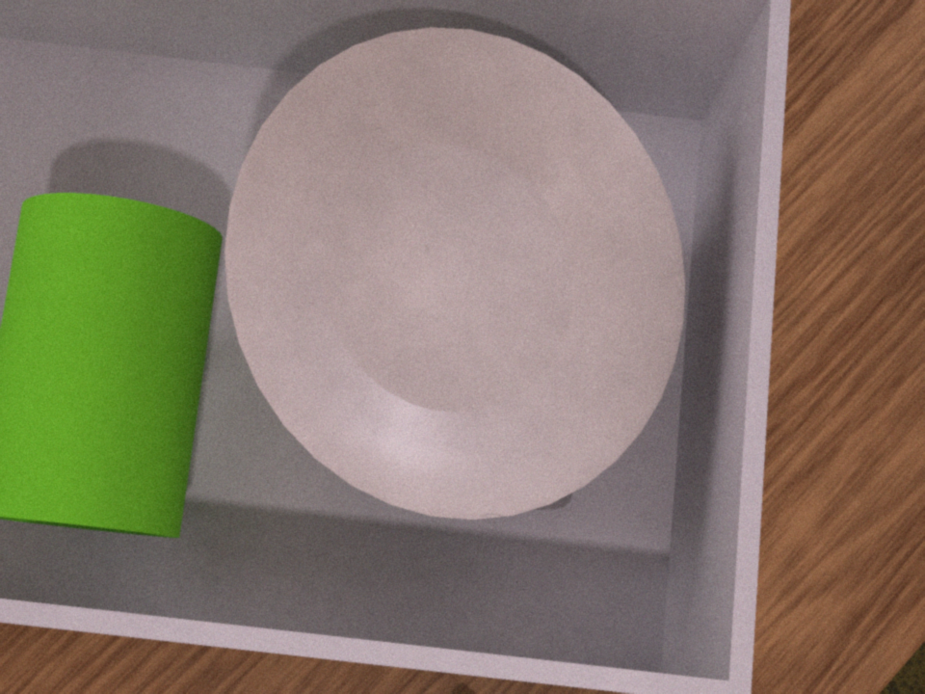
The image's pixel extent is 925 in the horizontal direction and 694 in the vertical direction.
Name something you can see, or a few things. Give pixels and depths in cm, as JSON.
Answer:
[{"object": "plate", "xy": [455, 273], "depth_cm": 46.3}]

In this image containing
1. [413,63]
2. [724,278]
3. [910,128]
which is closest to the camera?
[413,63]

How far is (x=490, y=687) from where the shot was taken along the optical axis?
21.01 inches

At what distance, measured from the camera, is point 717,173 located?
538 millimetres

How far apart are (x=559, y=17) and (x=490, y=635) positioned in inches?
9.90

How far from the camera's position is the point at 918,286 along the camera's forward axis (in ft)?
1.902

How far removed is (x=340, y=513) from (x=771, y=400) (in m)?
0.193

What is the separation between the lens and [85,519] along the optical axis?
435 mm

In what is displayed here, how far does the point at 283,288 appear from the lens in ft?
1.410

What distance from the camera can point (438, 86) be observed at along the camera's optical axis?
45.8cm

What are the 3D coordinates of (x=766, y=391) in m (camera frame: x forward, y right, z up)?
(0.443, 0.104, -0.015)

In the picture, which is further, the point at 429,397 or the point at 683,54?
the point at 683,54

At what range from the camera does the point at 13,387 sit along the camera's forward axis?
446 mm

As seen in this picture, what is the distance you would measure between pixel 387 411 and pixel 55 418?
0.112 m

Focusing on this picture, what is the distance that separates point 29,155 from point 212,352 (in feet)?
0.401

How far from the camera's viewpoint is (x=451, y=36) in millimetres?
453

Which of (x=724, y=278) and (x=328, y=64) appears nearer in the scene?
(x=328, y=64)

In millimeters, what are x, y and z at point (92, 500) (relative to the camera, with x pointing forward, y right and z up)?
(436, -124, -52)
